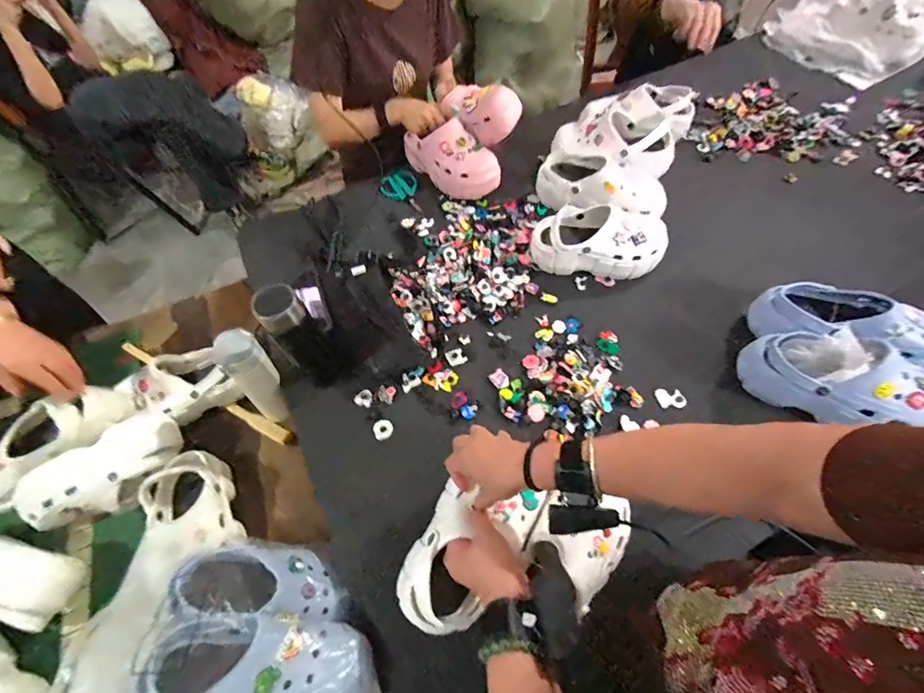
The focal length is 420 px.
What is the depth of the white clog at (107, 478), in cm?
70.2
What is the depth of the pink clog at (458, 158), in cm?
92.3
